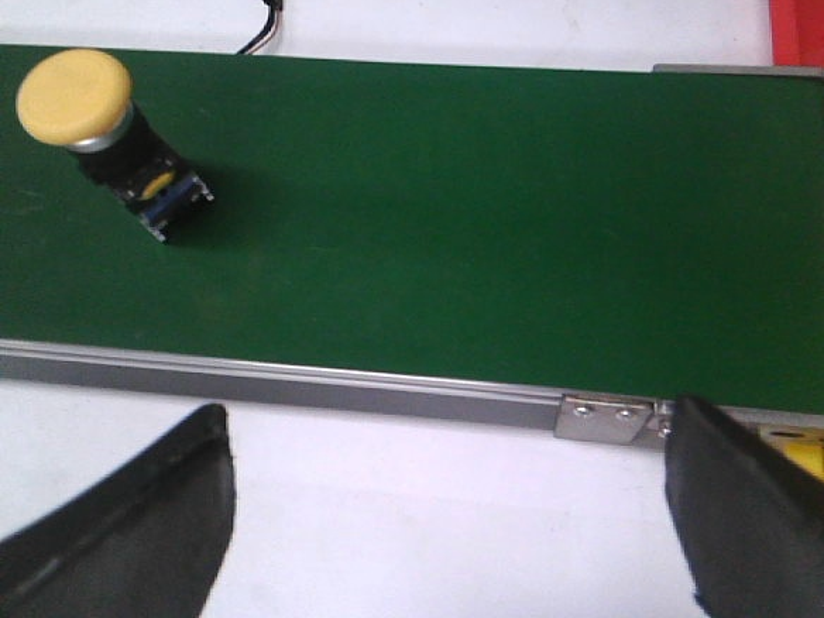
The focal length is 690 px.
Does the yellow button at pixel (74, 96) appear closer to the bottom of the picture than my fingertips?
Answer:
No.
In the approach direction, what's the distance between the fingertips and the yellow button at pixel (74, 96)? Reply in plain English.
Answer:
Along where the gripper points, the separation between its tips and the yellow button at pixel (74, 96) is 5.2 inches.
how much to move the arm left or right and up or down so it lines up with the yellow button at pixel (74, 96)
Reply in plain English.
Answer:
You point straight at the yellow button at pixel (74, 96) after moving 4.9 inches to the left and 1.6 inches up.
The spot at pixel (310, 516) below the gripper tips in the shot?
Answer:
Yes.
